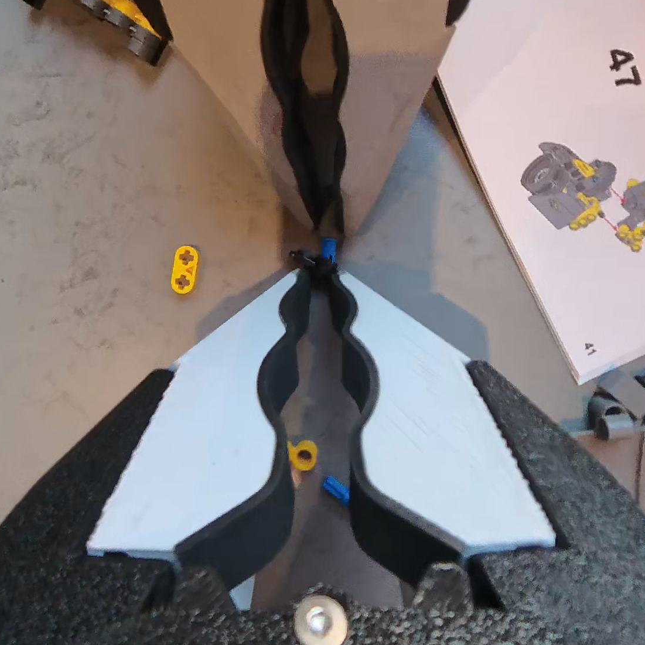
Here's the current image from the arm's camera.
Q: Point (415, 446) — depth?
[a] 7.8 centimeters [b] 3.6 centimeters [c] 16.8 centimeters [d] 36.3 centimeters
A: a
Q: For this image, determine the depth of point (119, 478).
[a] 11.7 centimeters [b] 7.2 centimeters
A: b
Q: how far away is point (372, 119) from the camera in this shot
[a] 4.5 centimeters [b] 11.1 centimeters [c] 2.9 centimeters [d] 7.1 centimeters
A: b
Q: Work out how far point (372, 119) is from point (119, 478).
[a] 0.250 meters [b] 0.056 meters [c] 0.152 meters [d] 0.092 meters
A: d
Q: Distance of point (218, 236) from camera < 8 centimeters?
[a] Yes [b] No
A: b
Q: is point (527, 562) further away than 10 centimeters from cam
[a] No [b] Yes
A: a
